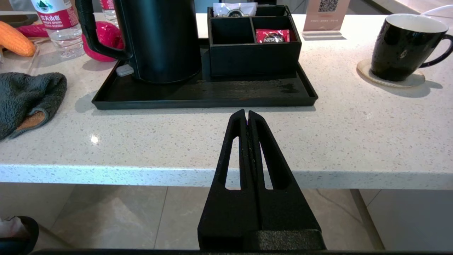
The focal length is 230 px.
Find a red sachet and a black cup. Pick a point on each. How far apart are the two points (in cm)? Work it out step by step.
Red sachet: at (268, 35), depth ~ 45.1 cm
Black cup: at (411, 35), depth ~ 36.4 cm
Offset across the image ~ 21.9 cm
Depth offset = 45.1 - 36.4 = 8.7 cm
Straight-line distance = sqrt(offset across the image**2 + depth offset**2) = sqrt(21.9**2 + 8.7**2) = 23.6 cm
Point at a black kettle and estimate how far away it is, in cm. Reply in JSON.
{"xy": [156, 21], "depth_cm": 34.5}
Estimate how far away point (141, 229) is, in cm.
108.8
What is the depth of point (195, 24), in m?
0.404
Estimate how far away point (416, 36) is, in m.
0.362
